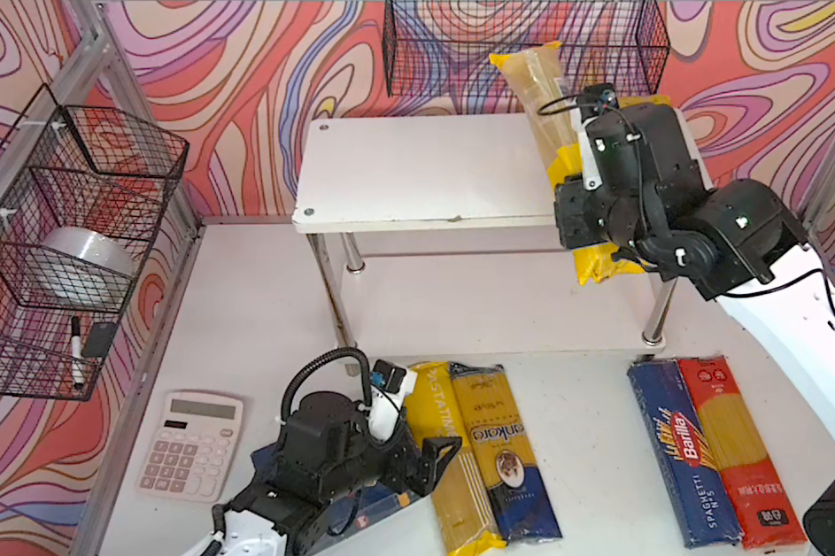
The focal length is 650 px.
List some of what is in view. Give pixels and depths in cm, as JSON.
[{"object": "blue Ankara spaghetti bag", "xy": [521, 510], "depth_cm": 86.1}, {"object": "white pink calculator", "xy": [190, 458], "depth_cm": 90.4}, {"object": "silver tape roll", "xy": [75, 243], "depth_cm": 75.2}]
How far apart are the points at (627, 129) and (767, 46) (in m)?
0.701
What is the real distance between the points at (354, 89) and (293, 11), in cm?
15.0
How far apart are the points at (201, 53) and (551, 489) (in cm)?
84.1
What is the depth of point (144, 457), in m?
0.917
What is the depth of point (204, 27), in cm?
98.2
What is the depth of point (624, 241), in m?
0.538
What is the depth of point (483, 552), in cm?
83.9
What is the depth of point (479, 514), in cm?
83.9
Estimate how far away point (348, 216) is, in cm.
75.2
